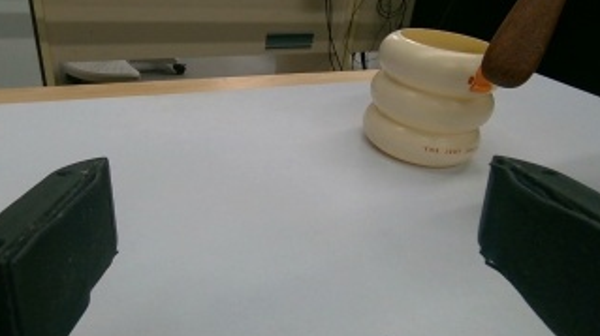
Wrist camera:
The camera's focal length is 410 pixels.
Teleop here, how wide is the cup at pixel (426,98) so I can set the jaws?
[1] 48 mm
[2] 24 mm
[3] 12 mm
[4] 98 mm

[4] 98 mm

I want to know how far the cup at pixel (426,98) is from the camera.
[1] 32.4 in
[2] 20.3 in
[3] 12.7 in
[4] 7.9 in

[3] 12.7 in

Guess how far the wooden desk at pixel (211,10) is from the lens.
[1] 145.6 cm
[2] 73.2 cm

[1] 145.6 cm

